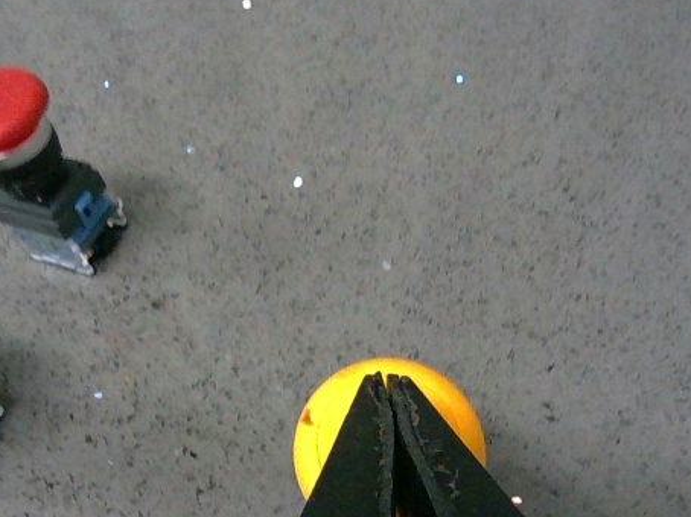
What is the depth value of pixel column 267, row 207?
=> 265 mm.
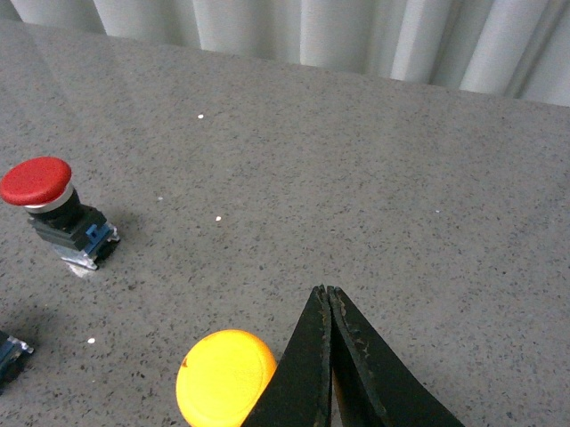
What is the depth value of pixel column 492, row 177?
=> 314 mm.
